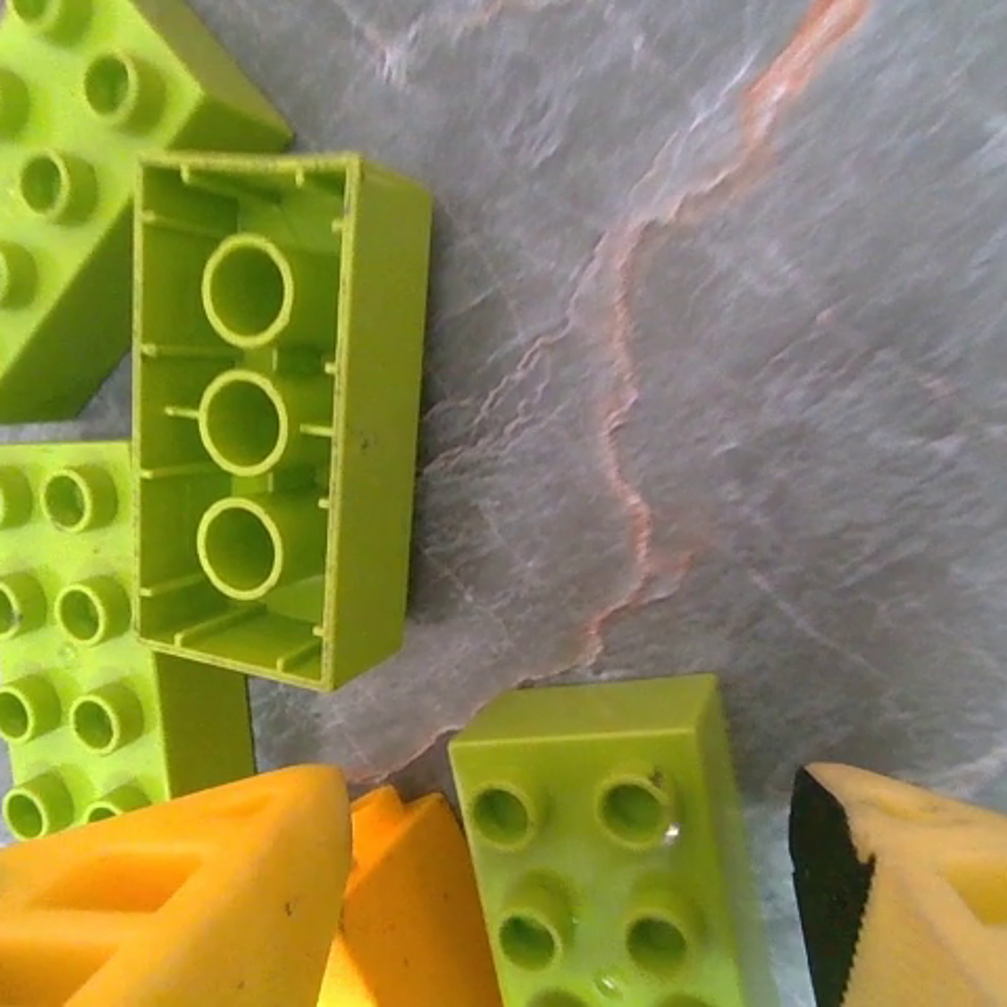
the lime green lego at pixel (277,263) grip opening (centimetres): 4
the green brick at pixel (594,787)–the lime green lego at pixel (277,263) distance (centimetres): 7
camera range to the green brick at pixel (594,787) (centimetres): 9
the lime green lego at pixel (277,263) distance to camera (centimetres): 10
